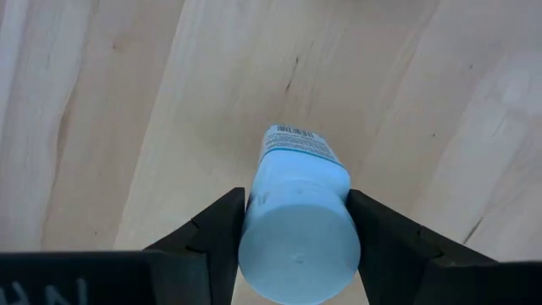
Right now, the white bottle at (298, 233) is 24mm from the gripper tips.
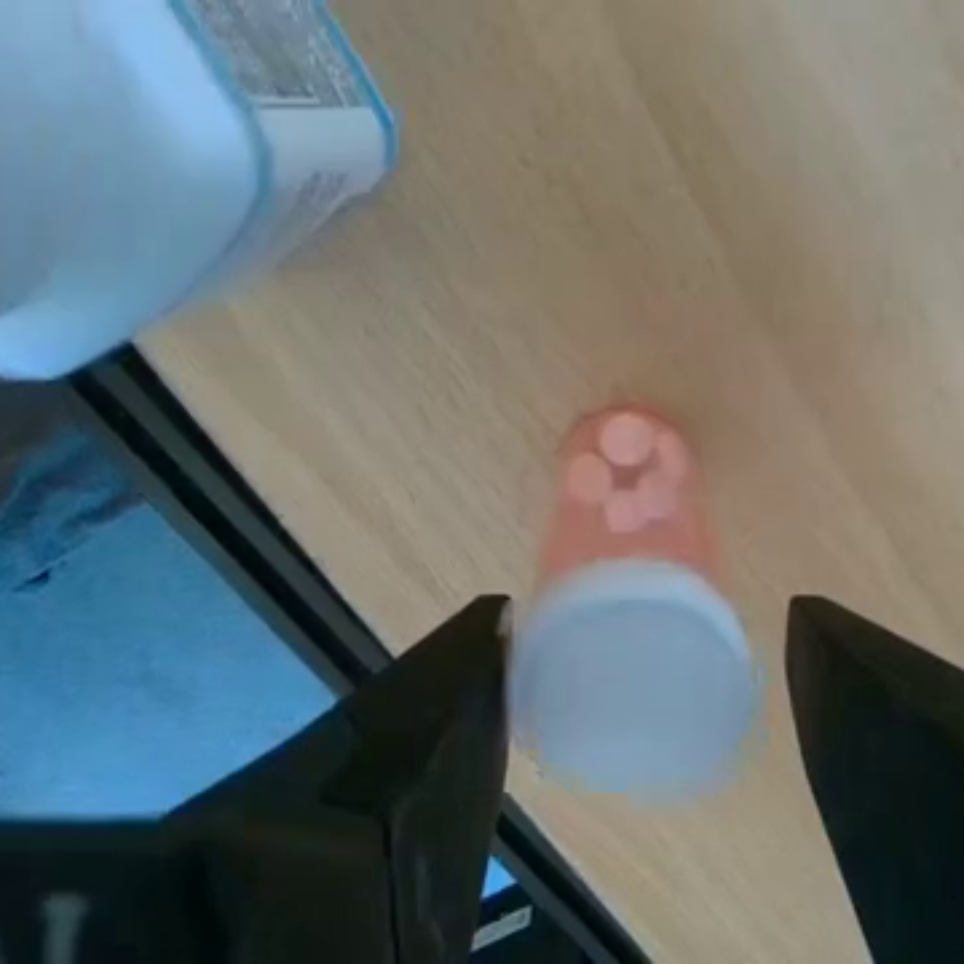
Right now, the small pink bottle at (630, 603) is 25mm from the gripper tips.
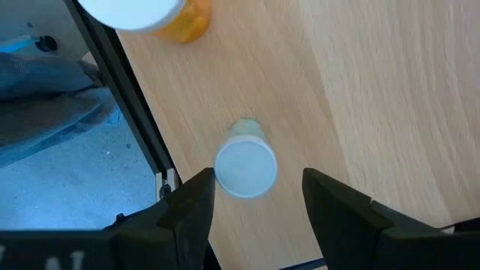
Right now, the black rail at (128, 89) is 132mm from the gripper tips.
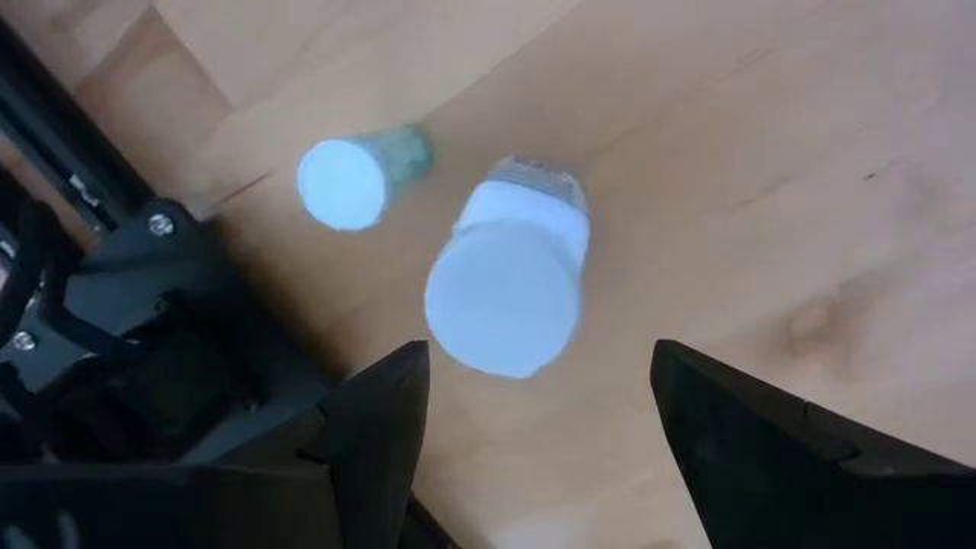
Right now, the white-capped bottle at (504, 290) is 23mm from the gripper tips.
